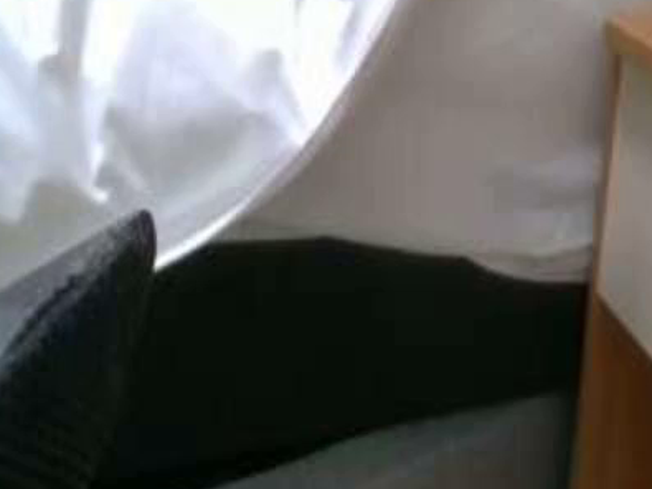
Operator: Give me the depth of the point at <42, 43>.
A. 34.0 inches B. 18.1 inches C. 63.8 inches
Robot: B.
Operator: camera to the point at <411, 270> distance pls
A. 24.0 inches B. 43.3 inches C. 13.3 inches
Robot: A.
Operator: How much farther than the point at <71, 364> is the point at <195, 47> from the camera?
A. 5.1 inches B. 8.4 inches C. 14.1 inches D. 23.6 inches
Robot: C.
